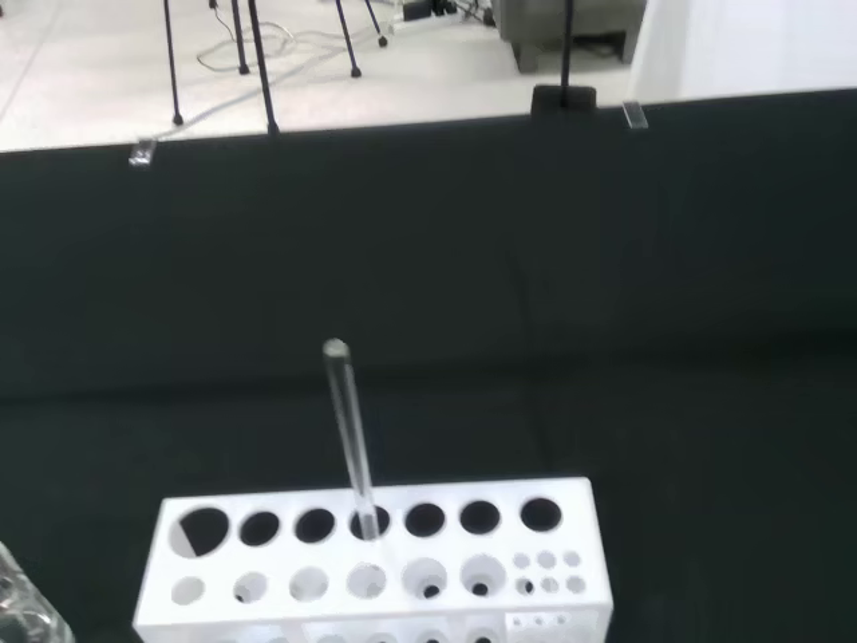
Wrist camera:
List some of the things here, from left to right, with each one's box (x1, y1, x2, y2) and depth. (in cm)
- white test tube rack: [134, 340, 613, 643]; 40.4 cm
- glass test tube: [323, 339, 380, 540]; 29.1 cm

